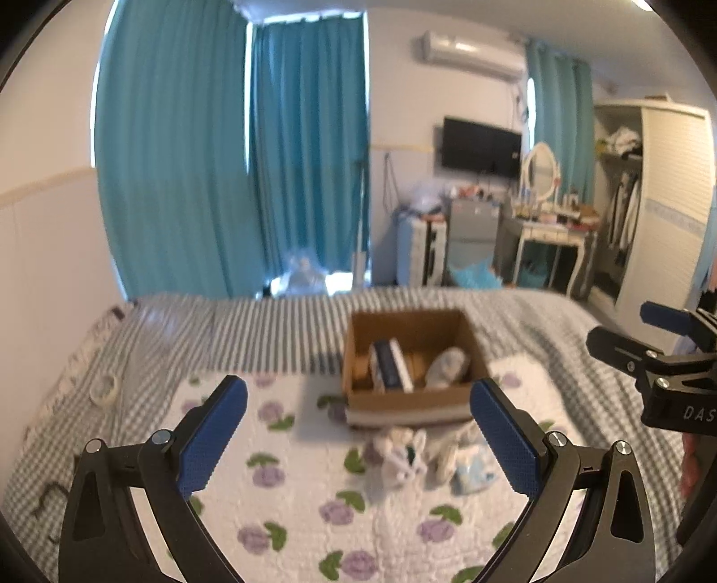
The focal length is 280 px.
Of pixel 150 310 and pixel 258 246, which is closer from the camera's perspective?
pixel 150 310

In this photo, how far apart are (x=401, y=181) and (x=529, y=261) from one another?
4.332 ft

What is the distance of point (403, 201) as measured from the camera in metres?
2.092

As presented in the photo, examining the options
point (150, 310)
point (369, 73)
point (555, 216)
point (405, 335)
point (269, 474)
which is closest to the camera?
point (269, 474)

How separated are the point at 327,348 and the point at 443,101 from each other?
2144mm

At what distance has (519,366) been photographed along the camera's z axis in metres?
0.500

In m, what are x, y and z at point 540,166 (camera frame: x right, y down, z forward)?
(1.608, -1.173, 1.796)

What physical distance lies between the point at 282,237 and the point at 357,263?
67.4 cm

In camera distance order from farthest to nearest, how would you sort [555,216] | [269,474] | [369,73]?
[555,216] → [369,73] → [269,474]

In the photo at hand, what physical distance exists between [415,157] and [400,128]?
27.0 cm

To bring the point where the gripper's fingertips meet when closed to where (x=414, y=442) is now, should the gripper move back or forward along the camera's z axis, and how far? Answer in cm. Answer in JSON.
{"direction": "forward", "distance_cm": 21.6}

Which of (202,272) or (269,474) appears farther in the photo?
(202,272)

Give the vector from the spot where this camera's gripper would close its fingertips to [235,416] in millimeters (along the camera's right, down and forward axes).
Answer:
(-47, 10, -36)

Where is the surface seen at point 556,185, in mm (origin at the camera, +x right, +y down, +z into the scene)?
(1808, -1042, 1846)

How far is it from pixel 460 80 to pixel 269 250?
2.190m

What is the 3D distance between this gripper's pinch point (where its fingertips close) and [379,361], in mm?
308

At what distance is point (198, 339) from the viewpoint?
591mm

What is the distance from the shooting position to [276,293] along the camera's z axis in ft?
6.816

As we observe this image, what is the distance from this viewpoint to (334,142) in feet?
6.333

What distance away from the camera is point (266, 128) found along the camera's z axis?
180.3 centimetres

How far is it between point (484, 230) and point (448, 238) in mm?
287

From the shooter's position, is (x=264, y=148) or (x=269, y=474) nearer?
(x=269, y=474)

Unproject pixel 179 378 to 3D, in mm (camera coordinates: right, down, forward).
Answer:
(-369, 160, 478)

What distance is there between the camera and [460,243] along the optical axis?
184.4 cm

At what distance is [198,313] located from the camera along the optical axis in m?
0.687

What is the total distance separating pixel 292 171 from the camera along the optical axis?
2019 millimetres

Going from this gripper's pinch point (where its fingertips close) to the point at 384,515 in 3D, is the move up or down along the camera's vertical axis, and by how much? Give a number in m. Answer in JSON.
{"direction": "down", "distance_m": 0.251}
